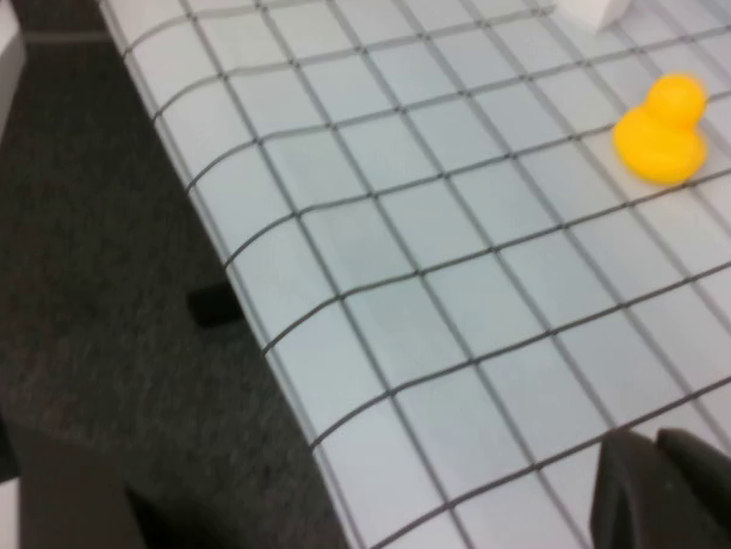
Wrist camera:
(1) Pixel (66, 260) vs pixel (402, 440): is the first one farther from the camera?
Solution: Yep
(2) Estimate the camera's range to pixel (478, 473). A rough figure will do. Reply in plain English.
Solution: About 276 millimeters from the camera.
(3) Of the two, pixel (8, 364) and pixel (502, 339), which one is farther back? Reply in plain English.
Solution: It would be pixel (8, 364).
